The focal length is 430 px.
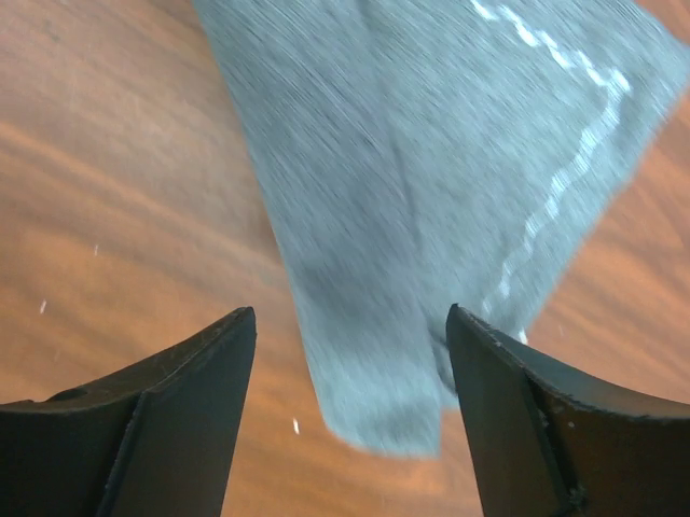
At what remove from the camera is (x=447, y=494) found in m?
0.280

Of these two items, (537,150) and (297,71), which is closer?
(297,71)

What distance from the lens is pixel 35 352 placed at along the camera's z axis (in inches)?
9.09

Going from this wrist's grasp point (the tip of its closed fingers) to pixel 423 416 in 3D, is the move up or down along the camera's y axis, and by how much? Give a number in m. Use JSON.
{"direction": "down", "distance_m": 0.059}

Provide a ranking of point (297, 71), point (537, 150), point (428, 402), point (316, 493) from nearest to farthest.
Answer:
point (297, 71) → point (537, 150) → point (428, 402) → point (316, 493)

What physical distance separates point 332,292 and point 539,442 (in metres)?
0.127

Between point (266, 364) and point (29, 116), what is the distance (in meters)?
0.161

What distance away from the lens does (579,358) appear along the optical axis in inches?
9.35

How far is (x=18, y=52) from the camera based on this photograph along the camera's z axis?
173mm

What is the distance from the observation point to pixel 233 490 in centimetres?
27.5

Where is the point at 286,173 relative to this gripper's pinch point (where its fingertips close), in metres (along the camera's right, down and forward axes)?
(-0.027, -0.056, 0.029)

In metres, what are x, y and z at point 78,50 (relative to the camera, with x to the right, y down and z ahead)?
(-0.114, -0.089, 0.173)

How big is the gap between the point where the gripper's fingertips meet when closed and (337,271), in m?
0.045

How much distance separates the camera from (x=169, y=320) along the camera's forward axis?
0.224 meters

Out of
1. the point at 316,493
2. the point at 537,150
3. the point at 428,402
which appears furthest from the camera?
the point at 316,493

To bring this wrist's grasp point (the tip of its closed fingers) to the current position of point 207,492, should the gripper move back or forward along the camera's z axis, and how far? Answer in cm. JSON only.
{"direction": "back", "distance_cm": 4.6}

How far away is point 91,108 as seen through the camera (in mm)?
182

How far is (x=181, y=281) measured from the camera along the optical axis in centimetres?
21.5

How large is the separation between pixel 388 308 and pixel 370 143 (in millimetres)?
75

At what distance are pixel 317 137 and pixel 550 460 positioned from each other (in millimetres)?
142

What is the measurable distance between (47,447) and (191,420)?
0.147 ft

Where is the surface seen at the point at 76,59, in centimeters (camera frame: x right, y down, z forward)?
(-11.5, -8.5, 17.4)

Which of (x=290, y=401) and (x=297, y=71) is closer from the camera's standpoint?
(x=297, y=71)

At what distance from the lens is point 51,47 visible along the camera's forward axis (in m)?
0.172

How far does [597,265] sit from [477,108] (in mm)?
103

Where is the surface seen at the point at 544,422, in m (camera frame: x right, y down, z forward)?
(0.034, 0.028, 0.076)

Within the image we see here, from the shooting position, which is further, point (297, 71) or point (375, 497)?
point (375, 497)
